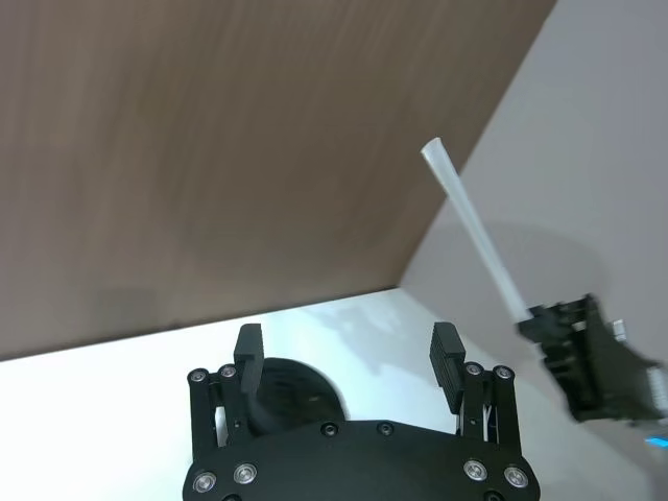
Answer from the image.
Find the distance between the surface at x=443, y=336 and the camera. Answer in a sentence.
The surface at x=443, y=336 lies at roughly 170 millimetres from the camera.
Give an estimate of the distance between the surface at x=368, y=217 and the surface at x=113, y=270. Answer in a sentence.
Measured point to point, the surface at x=368, y=217 and the surface at x=113, y=270 are 369 millimetres apart.
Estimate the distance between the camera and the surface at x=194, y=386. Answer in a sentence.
The camera is separated from the surface at x=194, y=386 by 154 millimetres.
